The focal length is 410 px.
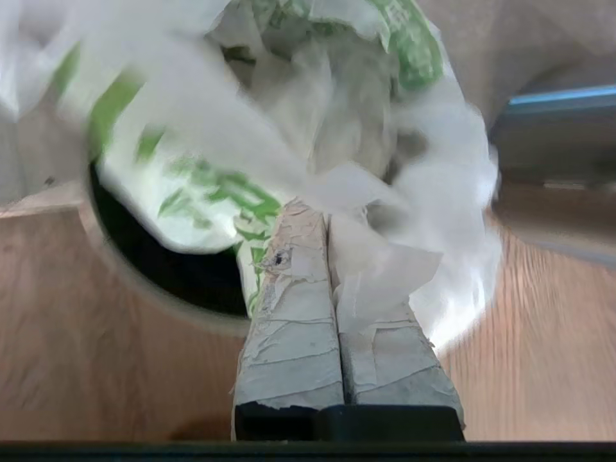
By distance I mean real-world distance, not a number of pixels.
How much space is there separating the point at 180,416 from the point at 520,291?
0.514 meters

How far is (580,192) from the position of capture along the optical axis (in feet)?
1.306

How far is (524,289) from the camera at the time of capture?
1.919ft

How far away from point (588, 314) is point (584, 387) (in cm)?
10.9

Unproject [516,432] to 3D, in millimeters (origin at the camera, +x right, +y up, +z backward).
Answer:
(307, -297, -617)

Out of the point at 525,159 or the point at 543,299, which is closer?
the point at 525,159

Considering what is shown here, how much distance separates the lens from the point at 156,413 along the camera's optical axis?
58.3cm

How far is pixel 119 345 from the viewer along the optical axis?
568 millimetres

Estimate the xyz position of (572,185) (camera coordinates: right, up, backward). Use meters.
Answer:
(0.252, 0.043, -0.405)

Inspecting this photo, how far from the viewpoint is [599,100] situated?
1.213ft

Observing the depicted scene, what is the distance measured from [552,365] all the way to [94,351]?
0.653 meters

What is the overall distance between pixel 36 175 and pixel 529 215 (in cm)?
62.6

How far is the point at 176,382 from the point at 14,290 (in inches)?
10.26

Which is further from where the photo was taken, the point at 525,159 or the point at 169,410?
the point at 169,410

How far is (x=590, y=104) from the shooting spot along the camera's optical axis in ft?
1.248

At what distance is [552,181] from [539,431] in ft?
1.321

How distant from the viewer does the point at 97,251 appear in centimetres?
54.9

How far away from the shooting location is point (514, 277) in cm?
58.3

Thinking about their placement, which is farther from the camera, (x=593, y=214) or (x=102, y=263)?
(x=102, y=263)

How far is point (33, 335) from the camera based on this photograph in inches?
22.05

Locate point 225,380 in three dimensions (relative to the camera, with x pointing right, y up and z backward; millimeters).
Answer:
(-118, -212, -580)
